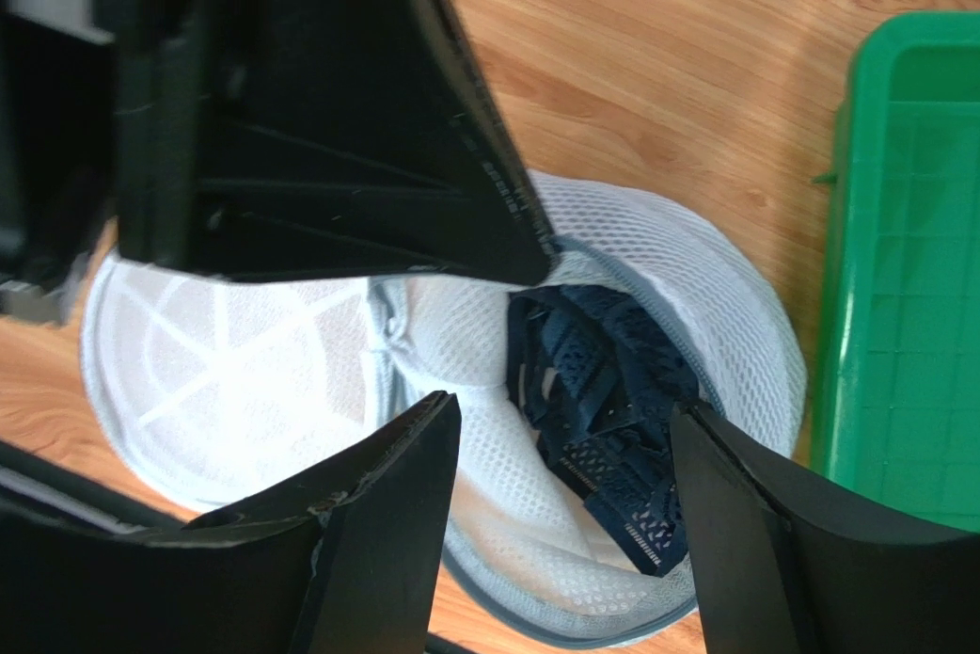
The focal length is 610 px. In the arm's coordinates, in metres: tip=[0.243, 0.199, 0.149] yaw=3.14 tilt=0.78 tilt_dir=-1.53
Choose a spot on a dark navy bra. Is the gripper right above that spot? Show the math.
Dark navy bra: pixel (607, 409)
Where the gripper would land: (570, 376)
Gap right in the image ~ 0.011 m
Gap up in the image ~ -0.011 m
Image right, in the arm's axes = (cos(yaw), sin(yaw)) = (cos(3.14), sin(3.14)) = (-1.000, 0.002)
Image up, in the arm's axes = (-sin(yaw), cos(yaw)) = (-0.002, -1.000)
Move = gap right * image right + gap up * image up = 0.011 * (-1.000, 0.002) + (-0.011) * (-0.002, -1.000) = (-0.011, 0.011) m
New position = tip + move = (0.243, 0.199) + (-0.011, 0.011) = (0.232, 0.210) m
Distance to move = sqrt((-0.011)**2 + 0.011**2) = 0.016 m
Lined up (within 0.02 m)? 0.016 < 0.02, so yes
